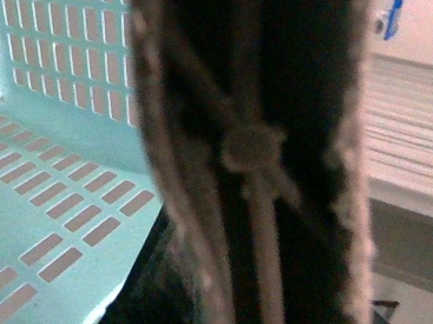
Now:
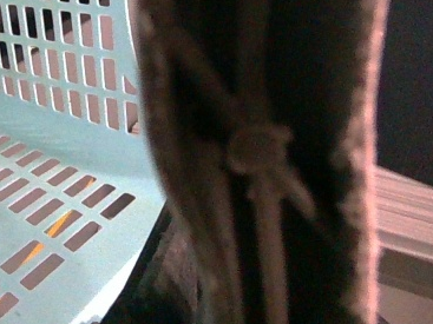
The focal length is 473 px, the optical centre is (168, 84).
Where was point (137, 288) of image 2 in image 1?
on the gripper
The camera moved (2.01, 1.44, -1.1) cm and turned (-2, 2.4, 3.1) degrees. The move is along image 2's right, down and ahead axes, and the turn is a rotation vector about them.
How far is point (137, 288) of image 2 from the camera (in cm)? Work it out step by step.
In image 1: it moves with the camera, so can't triangulate
Depth ≈ 7.5 cm
